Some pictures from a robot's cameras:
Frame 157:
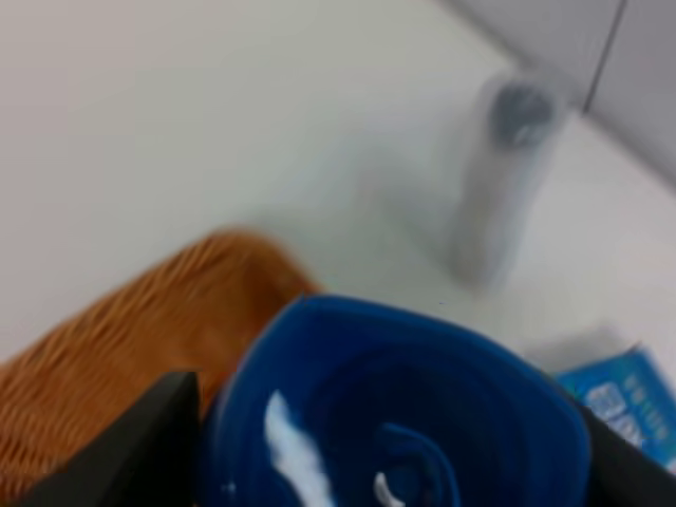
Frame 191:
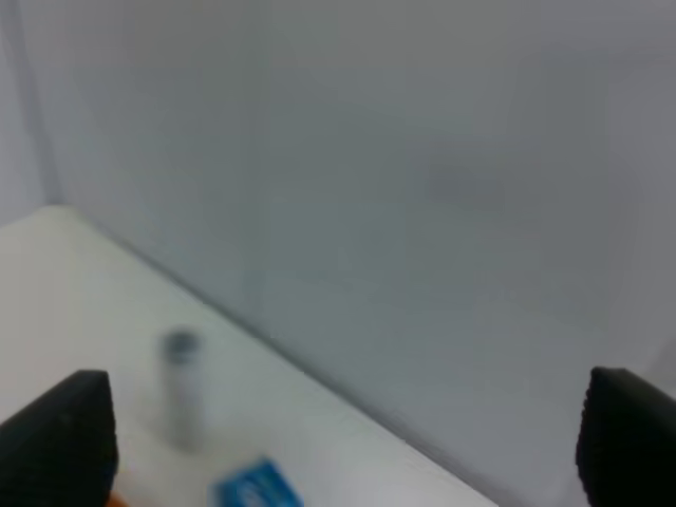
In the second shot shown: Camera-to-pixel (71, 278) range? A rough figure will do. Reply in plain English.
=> It's roughly 81 cm from the lens.
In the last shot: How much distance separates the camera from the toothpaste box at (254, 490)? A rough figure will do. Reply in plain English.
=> 55 cm.
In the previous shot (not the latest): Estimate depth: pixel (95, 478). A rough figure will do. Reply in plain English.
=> Around 8 cm.
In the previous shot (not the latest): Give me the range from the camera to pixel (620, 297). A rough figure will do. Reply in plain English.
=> Its depth is about 36 cm.
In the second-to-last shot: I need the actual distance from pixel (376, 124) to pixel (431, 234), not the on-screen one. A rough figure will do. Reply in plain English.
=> Roughly 9 cm.
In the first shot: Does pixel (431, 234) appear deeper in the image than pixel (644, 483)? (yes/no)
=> yes
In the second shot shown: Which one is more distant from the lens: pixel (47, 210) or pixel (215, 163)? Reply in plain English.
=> Pixel (47, 210) is the farther one.
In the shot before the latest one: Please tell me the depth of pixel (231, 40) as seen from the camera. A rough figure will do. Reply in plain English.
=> Approximately 47 cm.
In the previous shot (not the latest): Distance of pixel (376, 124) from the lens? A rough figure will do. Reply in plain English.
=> 43 cm.
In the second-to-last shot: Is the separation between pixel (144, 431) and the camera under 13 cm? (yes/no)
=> yes
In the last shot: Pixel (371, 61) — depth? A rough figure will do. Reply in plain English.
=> It's about 44 cm away.
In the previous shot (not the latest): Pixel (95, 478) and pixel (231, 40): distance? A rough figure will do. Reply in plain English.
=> Best guess: 43 cm.
